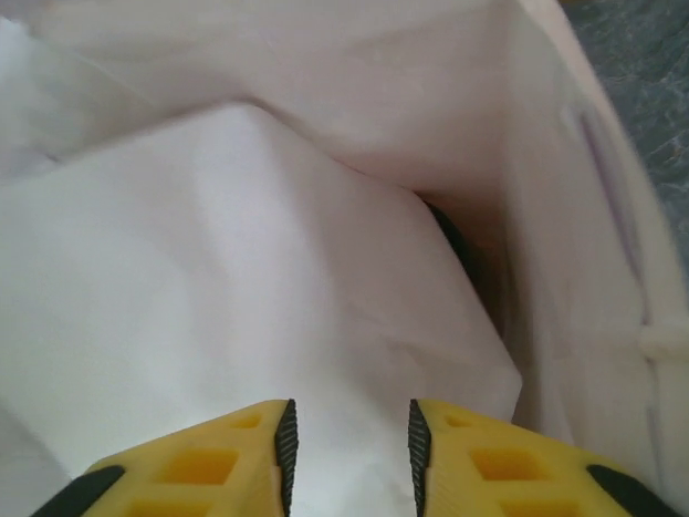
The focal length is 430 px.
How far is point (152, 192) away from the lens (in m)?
0.13

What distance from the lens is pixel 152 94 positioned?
0.12 m

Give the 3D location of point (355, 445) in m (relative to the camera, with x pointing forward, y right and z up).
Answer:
(0.127, 0.003, -0.055)

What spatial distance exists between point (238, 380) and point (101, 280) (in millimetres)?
51

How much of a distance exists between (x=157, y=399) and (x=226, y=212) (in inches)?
2.41

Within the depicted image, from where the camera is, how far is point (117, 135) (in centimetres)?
12.8

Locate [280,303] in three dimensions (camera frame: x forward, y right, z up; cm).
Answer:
(12.7, -1.9, -1.3)

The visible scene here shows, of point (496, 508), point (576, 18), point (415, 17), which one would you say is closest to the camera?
point (496, 508)

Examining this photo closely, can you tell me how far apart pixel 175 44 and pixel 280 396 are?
3.85 inches

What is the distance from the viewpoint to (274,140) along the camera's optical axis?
128mm

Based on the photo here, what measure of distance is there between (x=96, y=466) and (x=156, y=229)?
79mm

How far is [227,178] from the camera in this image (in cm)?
12.7

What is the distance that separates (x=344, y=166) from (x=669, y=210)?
0.25 metres

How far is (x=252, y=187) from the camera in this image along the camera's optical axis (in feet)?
0.42

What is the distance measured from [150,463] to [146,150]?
9.0 cm

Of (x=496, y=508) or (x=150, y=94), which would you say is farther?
(x=150, y=94)

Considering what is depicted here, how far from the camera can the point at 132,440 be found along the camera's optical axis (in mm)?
135

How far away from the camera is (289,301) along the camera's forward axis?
127 mm

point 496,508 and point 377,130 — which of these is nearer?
point 496,508

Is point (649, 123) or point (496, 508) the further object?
point (649, 123)

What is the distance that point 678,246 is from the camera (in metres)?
0.27

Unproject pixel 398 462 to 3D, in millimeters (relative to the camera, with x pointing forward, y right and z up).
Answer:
(127, 16, -60)

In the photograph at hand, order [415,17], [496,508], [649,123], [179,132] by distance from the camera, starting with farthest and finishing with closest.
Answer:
[649,123]
[179,132]
[415,17]
[496,508]
